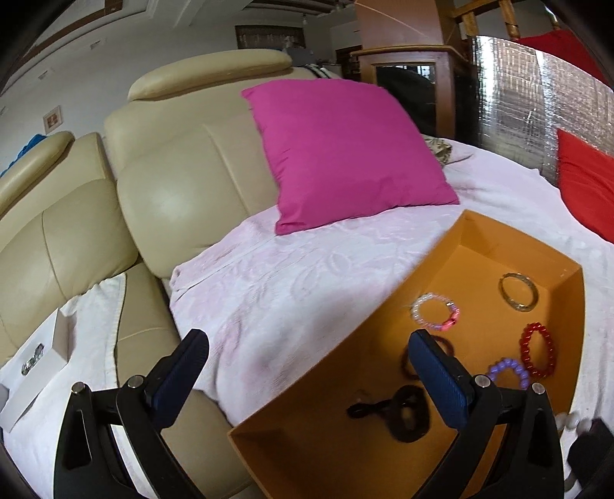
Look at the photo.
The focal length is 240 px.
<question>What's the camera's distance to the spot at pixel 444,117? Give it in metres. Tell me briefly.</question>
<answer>Approximately 0.642 m.</answer>
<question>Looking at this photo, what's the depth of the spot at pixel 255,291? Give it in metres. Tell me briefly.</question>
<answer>Roughly 0.298 m from the viewpoint.</answer>
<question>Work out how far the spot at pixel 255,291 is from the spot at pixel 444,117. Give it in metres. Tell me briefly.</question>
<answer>Roughly 0.891 m in a straight line.</answer>
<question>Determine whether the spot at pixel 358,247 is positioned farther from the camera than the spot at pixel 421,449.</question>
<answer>Yes.</answer>
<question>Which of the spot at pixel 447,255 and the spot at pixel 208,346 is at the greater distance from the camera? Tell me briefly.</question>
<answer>I'd go with the spot at pixel 447,255.</answer>
